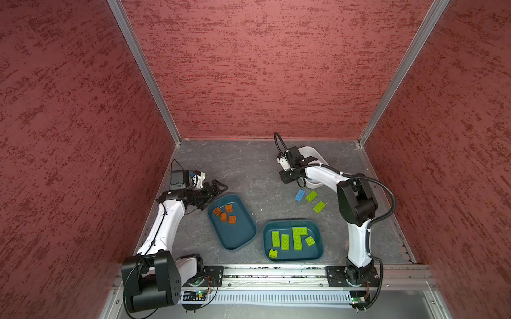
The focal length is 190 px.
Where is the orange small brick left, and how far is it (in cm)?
(218, 212), 90.4 cm
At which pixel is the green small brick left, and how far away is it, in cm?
(272, 253), 78.8 cm
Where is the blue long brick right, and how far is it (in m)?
(301, 193), 1.002 m
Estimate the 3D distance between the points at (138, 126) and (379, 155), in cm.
127.7
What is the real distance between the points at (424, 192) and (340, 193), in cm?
50.9
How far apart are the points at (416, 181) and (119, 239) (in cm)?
126.3
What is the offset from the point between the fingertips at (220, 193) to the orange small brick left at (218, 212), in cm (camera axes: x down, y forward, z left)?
10.1, 6.7, 2.6
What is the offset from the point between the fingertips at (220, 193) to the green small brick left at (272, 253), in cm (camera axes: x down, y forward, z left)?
23.8, -4.9, -22.4
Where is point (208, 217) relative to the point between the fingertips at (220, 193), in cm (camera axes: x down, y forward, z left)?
10.8, 1.6, 5.9
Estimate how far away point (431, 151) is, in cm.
77.7
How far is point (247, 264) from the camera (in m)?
0.787
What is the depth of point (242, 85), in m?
0.984
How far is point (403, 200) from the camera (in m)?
0.924
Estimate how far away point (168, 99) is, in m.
1.058
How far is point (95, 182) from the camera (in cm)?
64.9
